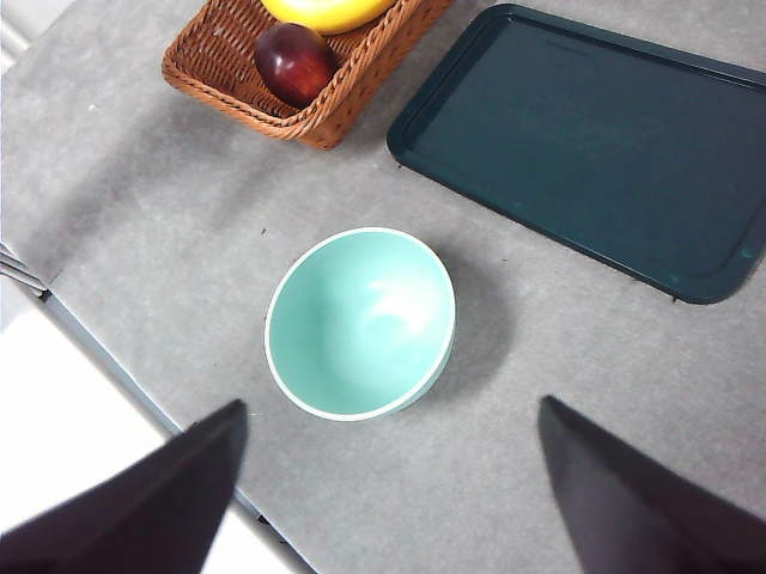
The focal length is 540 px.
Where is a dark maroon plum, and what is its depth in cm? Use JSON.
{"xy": [296, 65], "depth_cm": 43.1}
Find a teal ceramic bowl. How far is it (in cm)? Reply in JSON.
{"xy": [360, 319], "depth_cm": 37.8}
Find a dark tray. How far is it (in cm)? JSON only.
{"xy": [618, 144], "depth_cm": 36.9}
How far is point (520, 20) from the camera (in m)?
0.440
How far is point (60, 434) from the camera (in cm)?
42.5
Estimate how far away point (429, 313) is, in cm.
36.8
